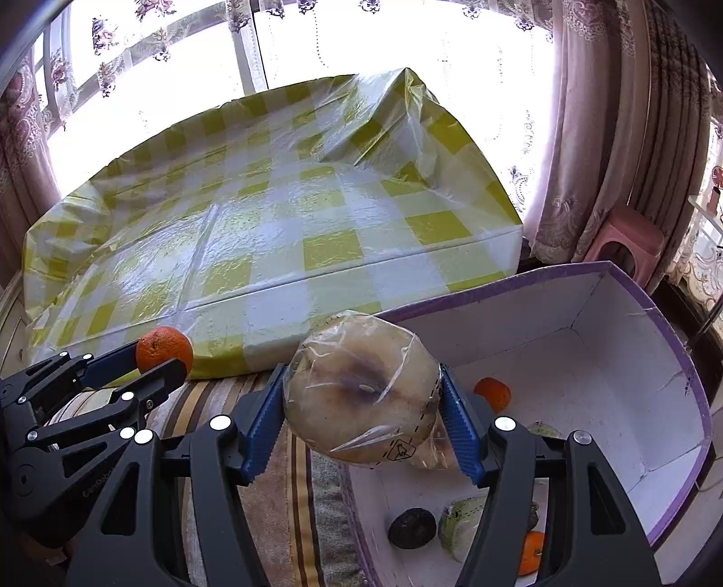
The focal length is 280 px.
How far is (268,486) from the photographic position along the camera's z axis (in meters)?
0.13

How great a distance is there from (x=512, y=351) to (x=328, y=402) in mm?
269

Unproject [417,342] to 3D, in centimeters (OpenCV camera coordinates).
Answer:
(2.3, 1.8, 11.4)

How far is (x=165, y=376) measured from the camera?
0.404 feet

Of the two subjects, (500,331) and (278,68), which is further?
(278,68)

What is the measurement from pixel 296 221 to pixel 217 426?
0.29 metres

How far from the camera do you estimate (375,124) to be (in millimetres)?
369

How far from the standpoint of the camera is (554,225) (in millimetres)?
885

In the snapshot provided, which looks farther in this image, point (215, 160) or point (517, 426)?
point (215, 160)

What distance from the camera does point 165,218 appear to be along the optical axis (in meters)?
0.42

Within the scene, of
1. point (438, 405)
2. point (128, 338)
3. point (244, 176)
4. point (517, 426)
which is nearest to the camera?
point (517, 426)

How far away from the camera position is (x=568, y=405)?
0.23m

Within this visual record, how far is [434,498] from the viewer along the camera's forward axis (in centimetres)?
19.6

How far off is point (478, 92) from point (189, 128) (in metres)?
0.84

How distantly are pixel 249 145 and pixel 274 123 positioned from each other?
8.0 cm

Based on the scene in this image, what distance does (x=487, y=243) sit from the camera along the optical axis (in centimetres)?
25.0

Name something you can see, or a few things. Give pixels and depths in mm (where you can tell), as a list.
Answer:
- dark round fruit [412,528]: 159 mm
- purple box [603,323]
- plastic-wrapped pale round fruit [362,395]: 96 mm
- pink stool [628,244]

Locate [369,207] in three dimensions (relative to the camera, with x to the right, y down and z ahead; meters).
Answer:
(0.008, -0.111, 0.322)
